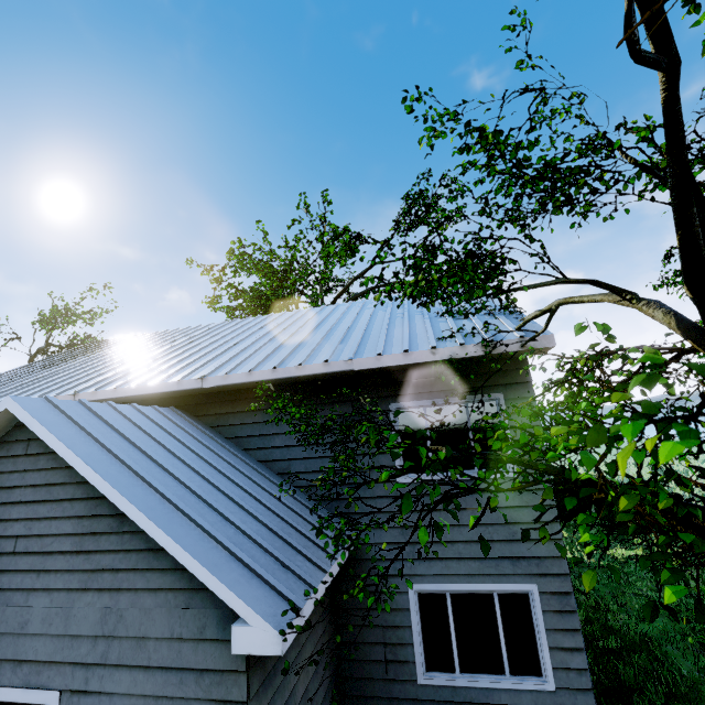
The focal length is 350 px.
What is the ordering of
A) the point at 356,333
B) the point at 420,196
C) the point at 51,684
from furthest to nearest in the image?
1. the point at 420,196
2. the point at 356,333
3. the point at 51,684

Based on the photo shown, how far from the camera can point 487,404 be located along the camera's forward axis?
625 centimetres

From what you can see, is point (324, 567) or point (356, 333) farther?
point (356, 333)

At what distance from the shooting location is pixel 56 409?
4.64 m

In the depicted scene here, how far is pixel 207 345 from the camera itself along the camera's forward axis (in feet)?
31.6

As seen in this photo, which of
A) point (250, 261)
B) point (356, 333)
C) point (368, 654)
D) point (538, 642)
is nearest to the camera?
point (538, 642)

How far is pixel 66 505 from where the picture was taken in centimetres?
418

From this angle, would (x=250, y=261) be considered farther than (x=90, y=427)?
Yes

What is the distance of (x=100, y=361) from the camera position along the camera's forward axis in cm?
1027

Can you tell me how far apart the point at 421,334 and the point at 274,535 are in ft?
14.3

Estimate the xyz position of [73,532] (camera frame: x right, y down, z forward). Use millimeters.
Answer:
(-3224, 2080, 4070)

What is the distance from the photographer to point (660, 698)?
6000 mm

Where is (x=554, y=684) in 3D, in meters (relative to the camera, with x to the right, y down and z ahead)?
(2.98, 4.90, 5.20)

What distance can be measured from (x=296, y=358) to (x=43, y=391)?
6143 millimetres

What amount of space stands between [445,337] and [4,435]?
655cm

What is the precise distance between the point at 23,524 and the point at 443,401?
611 cm

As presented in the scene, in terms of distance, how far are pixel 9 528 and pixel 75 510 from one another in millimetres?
967

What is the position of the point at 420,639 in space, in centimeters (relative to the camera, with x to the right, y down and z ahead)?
(110, 465, 571)

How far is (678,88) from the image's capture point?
6.98ft

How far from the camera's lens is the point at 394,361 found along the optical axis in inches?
240

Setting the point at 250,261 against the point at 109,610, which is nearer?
the point at 109,610

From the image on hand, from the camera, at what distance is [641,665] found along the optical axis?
266 inches

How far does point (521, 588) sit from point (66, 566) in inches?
245
